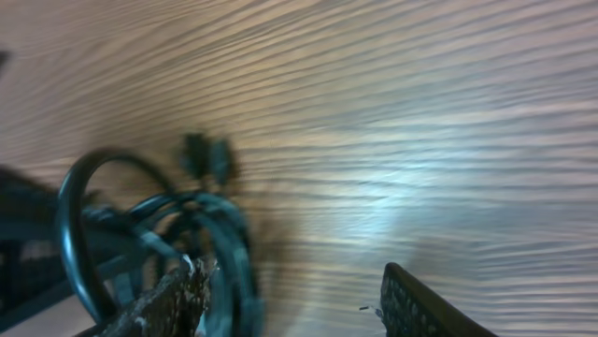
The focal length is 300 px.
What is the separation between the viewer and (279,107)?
215mm

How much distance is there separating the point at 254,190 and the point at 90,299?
0.118 meters

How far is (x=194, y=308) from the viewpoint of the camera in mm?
84

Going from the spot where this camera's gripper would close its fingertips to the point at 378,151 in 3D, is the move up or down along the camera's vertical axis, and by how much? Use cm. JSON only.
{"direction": "up", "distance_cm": 4.5}

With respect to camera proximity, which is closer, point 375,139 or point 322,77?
point 375,139

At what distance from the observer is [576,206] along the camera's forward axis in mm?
148

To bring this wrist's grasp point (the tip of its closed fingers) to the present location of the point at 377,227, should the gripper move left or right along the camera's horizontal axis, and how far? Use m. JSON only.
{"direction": "right", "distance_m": 0.048}

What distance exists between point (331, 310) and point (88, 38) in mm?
342

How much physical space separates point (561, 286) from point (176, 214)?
200 millimetres

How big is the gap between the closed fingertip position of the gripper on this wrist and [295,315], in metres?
0.103

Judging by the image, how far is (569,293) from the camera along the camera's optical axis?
143mm

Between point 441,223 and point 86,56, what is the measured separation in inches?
13.81

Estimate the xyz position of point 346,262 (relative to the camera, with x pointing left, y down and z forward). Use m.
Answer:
(-0.029, 0.056, 0.179)

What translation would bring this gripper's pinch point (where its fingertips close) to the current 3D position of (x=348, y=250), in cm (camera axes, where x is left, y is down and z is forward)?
(-3.1, 1.5, 8.5)

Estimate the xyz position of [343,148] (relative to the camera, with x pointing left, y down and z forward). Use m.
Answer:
(-0.030, -0.012, 0.194)

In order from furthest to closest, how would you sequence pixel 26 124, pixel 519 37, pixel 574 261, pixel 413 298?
pixel 26 124, pixel 519 37, pixel 574 261, pixel 413 298

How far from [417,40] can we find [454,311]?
17.4 cm

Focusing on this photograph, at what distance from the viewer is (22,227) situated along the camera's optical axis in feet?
0.404

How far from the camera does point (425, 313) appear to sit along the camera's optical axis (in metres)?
0.066

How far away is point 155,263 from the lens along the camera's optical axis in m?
0.170

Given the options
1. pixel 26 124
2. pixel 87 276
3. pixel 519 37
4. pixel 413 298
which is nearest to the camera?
pixel 413 298

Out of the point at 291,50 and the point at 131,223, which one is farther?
the point at 291,50

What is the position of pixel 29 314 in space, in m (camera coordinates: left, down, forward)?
(0.119, 0.066, 0.135)

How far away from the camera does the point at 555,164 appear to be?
15.4 centimetres

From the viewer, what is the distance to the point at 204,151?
8.99 inches

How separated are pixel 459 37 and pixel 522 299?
0.487ft

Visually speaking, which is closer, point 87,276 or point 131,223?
point 87,276
